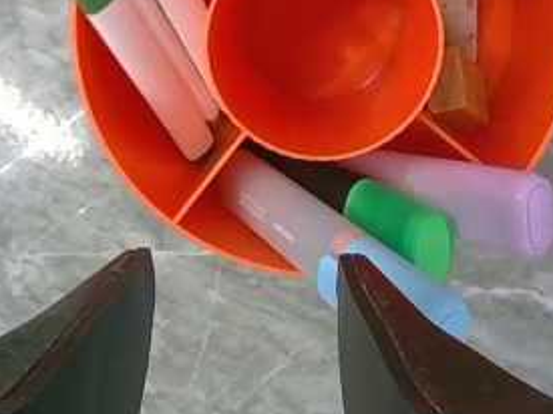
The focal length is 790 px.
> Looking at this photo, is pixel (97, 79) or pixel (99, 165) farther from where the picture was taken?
I'd go with pixel (99, 165).
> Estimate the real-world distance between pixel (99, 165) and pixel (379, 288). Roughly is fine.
About 0.24 m, straight-line.
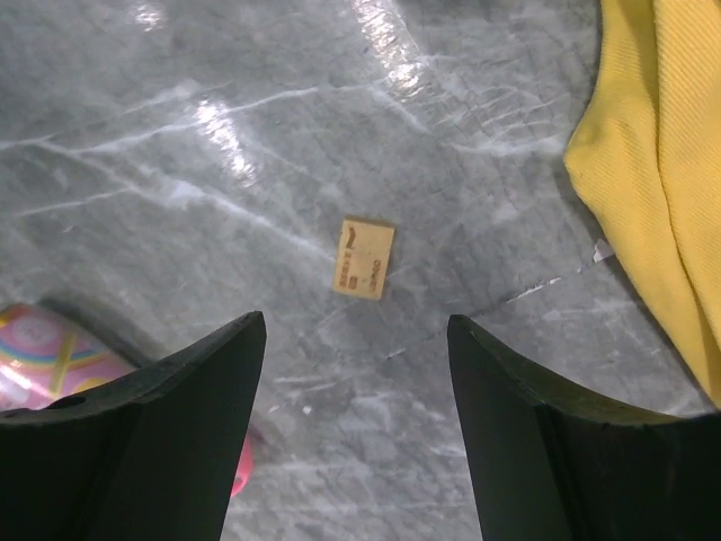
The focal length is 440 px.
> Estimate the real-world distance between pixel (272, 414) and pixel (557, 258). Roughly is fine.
About 0.16 m, straight-line.
